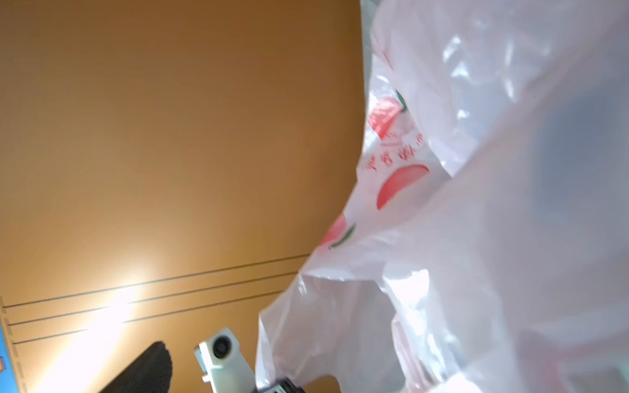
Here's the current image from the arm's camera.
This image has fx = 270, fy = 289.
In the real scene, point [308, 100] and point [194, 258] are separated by 16 in, point to point.
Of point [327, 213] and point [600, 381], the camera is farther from point [327, 213].
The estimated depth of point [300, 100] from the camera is 23 in.
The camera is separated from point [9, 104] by 18 in.
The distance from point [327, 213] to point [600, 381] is 23 in.
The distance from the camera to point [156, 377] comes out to 3 in.
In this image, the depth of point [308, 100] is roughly 24 in.
